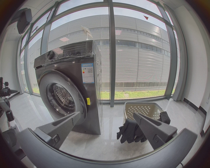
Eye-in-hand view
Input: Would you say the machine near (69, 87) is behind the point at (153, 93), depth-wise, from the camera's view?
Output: no
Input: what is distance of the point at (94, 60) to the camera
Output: 28.2 cm
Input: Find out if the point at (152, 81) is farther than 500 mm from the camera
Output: yes
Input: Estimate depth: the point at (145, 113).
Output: 52.6 cm
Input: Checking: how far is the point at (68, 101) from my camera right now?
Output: 44.9 cm
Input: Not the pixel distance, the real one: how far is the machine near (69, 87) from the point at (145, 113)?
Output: 76.7 cm
